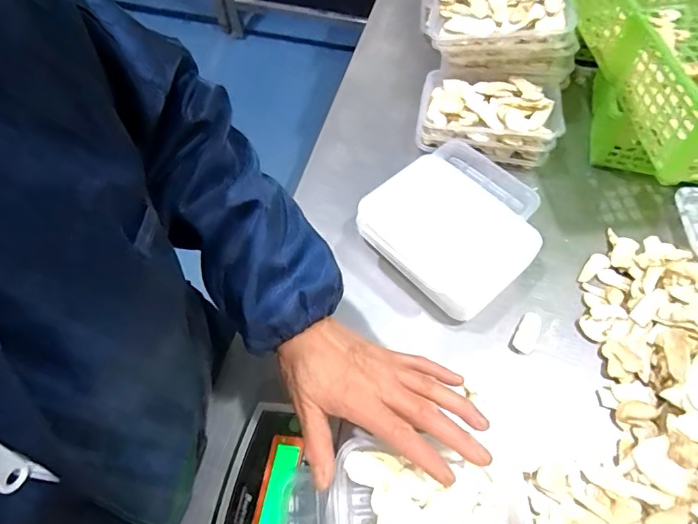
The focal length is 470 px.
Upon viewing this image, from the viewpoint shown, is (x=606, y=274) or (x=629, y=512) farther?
(x=606, y=274)

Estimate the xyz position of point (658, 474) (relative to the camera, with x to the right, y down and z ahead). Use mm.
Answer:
(287, 196, 440)

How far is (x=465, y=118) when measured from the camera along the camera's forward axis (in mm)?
633

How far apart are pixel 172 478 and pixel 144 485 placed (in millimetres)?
29

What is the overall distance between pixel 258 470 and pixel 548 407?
300 mm

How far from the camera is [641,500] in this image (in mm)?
436

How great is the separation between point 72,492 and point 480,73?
2.259 ft

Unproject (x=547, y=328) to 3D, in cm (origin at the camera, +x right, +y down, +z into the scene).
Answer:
(22.8, 7.7, 54.6)

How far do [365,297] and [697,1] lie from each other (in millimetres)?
614

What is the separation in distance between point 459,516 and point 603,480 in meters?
0.207

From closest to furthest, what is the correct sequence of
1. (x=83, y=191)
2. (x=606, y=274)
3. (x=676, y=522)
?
(x=83, y=191) < (x=676, y=522) < (x=606, y=274)

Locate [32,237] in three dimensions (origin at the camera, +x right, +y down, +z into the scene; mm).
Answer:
(-119, -9, 178)

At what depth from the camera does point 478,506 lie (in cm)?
33.9

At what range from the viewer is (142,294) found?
225mm

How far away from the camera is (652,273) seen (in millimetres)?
550

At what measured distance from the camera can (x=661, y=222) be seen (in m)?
0.604

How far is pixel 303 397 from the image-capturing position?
13.70 inches

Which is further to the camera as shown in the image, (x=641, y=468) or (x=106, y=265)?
(x=641, y=468)

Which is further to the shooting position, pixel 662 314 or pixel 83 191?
pixel 662 314

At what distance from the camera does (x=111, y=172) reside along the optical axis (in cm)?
21.4

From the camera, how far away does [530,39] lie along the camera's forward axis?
0.609 metres

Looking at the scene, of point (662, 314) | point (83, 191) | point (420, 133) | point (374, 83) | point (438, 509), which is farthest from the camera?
point (374, 83)

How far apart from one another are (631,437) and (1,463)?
20.86 inches
